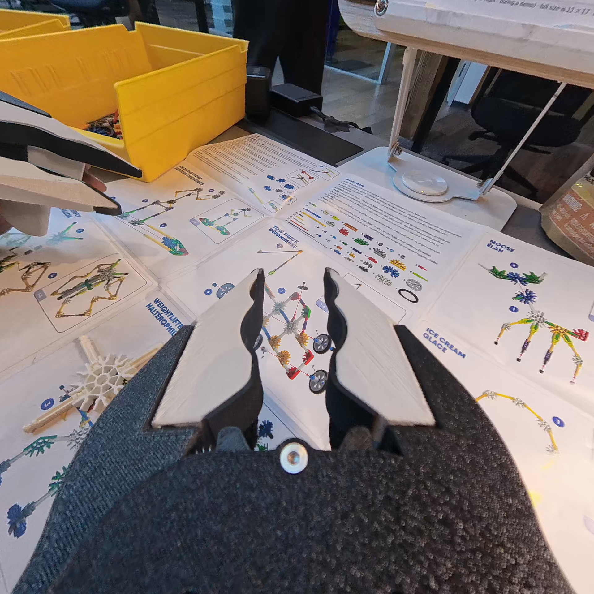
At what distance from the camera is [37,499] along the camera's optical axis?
132 mm

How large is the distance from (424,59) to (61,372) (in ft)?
8.80

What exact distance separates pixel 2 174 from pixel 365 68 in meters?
4.95

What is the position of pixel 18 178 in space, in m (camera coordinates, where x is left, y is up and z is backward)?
(0.169, 0.071, -0.151)

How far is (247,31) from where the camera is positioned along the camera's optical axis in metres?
0.96

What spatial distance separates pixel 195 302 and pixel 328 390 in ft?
0.55

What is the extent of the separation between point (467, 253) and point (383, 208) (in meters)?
0.11

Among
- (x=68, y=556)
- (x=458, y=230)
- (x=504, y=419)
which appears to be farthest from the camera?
(x=458, y=230)

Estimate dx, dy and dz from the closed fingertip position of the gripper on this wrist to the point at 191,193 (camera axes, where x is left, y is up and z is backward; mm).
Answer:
(131, 114, -156)

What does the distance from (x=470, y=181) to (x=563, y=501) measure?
1.253 ft

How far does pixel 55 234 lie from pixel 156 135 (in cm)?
15.7

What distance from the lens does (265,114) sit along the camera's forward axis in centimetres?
46.9

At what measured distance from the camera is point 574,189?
0.29 m

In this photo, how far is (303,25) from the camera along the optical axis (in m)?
1.01

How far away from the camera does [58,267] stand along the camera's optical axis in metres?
0.23

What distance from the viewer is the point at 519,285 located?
235 mm

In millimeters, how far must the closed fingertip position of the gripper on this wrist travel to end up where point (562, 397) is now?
212

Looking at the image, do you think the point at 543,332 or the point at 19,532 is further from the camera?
the point at 543,332

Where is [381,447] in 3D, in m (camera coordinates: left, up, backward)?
(-0.023, -0.040, -0.067)

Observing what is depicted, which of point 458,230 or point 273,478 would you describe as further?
point 458,230

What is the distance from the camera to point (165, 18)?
3602 mm

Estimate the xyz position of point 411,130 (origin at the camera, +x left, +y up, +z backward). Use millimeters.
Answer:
(-977, 1431, -2136)

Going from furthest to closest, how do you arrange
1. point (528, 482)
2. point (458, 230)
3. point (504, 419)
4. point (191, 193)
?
point (191, 193), point (458, 230), point (504, 419), point (528, 482)

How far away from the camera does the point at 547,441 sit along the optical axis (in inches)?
6.35

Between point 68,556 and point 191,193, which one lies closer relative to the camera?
point 68,556

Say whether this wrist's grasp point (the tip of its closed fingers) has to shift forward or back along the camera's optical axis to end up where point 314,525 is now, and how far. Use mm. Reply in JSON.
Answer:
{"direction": "back", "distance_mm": 110}

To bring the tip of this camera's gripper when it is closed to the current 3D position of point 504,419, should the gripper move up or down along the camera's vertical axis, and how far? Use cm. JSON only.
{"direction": "down", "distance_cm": 9.8}
